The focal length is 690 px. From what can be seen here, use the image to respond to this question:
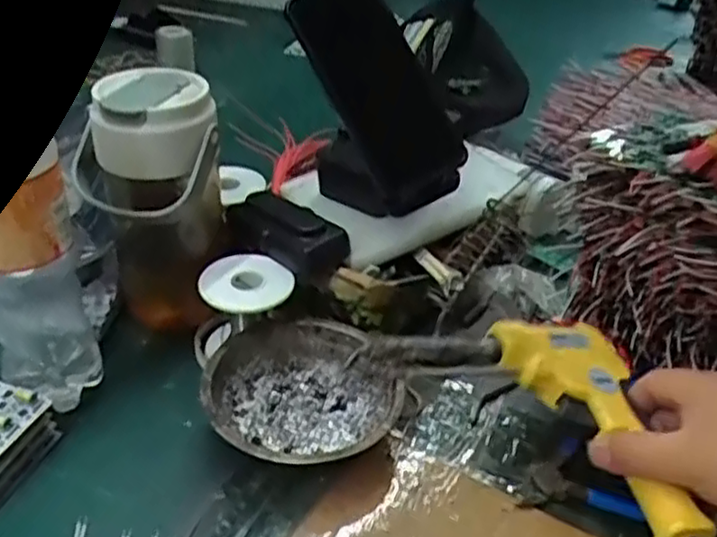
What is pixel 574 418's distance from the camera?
409 mm

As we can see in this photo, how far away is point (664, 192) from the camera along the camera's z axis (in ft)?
1.503

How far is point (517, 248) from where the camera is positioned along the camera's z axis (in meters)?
0.647

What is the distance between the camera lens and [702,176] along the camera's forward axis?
44.5cm

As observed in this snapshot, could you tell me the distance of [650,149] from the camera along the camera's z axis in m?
0.501

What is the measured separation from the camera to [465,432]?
0.471m

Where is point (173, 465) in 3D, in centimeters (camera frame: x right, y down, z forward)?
(-11.7, 12.4, 43.7)

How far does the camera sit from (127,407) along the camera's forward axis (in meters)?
0.483

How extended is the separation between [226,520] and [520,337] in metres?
0.208

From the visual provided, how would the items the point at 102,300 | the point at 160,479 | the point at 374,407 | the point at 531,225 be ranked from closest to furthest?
1. the point at 160,479
2. the point at 374,407
3. the point at 102,300
4. the point at 531,225

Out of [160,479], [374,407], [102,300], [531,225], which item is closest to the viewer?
[160,479]

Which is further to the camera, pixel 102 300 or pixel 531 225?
pixel 531 225

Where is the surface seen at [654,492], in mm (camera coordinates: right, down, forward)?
(158, 120, 371)

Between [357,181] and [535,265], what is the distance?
20.2 centimetres

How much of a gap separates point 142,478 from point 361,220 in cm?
24.5

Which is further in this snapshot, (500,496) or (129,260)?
(129,260)

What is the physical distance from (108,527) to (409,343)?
0.199 meters

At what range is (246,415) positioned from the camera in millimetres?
456

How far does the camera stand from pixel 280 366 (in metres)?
0.499

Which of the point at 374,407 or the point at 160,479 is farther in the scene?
the point at 374,407

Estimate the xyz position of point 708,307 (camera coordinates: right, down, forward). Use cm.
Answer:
(23.5, 2.6, 46.5)

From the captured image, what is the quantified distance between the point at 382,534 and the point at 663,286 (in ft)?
0.807

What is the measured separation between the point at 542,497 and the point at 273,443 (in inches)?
6.63
